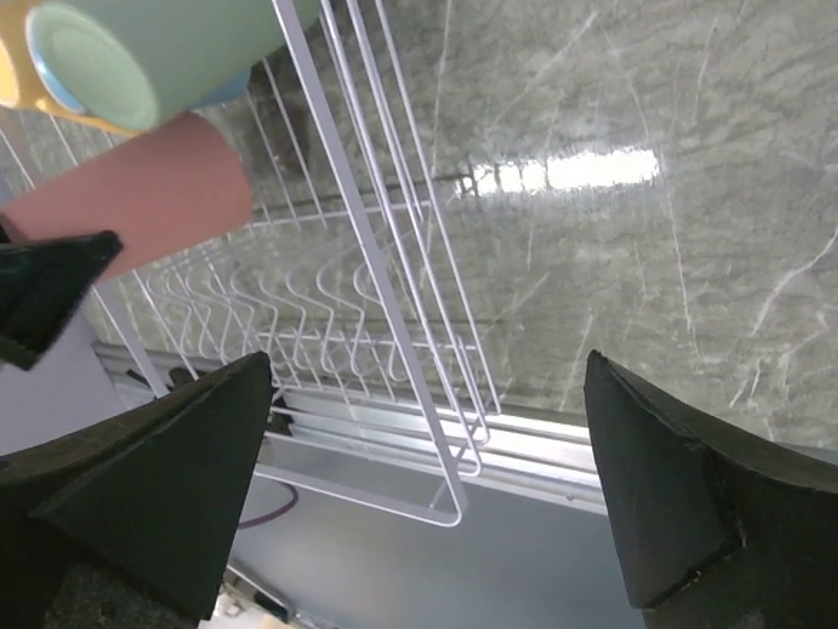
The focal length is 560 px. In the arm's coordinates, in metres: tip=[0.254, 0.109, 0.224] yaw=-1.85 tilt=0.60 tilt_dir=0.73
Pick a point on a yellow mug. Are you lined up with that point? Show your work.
Yellow mug: pixel (6, 72)
Going straight down, the gripper lands at: (635, 149)
Gap right in the image ~ -0.362 m
Gap up in the image ~ 0.029 m
Image right, in the arm's axes = (cos(yaw), sin(yaw)) = (cos(-1.85), sin(-1.85)) = (-0.276, -0.961)
Image up, in the arm's axes = (-sin(yaw), cos(yaw)) = (0.961, -0.276)
Move = gap right * image right + gap up * image up = -0.362 * (-0.276, -0.961) + 0.029 * (0.961, -0.276) = (0.128, 0.340) m
Target = tip + move = (0.254, 0.109) + (0.128, 0.340) = (0.382, 0.449) m
Length of the move = sqrt(0.128**2 + 0.340**2) = 0.363 m
Lined up (within 0.02 m)? 0.363 >= 0.02, so no
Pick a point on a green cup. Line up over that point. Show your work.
Green cup: pixel (142, 36)
Going straight down, the gripper lands at: (635, 149)
Gap right in the image ~ -0.173 m
Gap up in the image ~ 0.064 m
Image right, in the arm's axes = (cos(yaw), sin(yaw)) = (cos(-1.85), sin(-1.85)) = (-0.276, -0.961)
Image up, in the arm's axes = (-sin(yaw), cos(yaw)) = (0.961, -0.276)
Move = gap right * image right + gap up * image up = -0.173 * (-0.276, -0.961) + 0.064 * (0.961, -0.276) = (0.109, 0.149) m
Target = tip + move = (0.254, 0.109) + (0.109, 0.149) = (0.363, 0.258) m
Length of the move = sqrt(0.109**2 + 0.149**2) = 0.185 m
Already lined up (within 0.02 m)? 0.185 >= 0.02, so no
